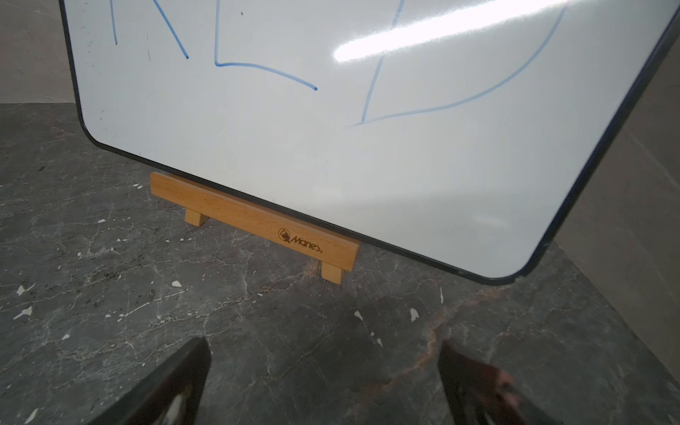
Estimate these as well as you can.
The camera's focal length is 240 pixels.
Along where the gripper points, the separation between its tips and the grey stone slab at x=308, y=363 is 48 millimeters.
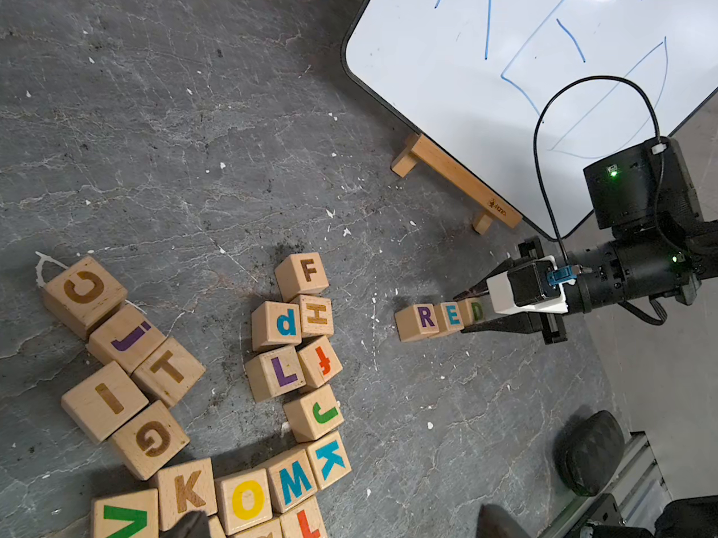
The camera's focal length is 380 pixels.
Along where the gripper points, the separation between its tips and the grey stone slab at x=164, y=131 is 279 millimeters.
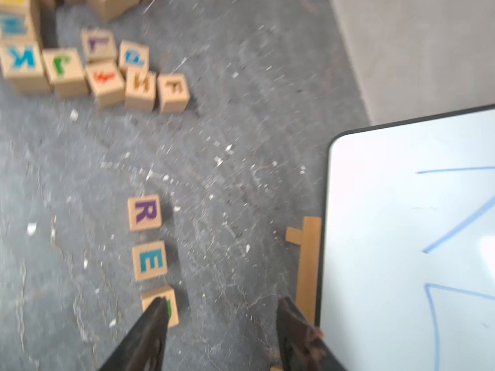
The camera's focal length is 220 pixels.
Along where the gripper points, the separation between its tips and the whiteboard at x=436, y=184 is 128 millimeters.
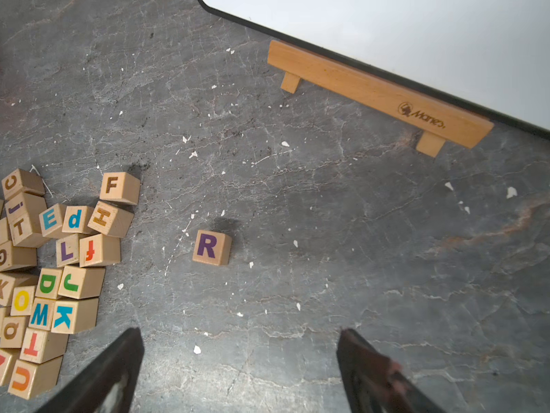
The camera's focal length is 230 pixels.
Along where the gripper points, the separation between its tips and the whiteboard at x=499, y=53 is 118 millimeters.
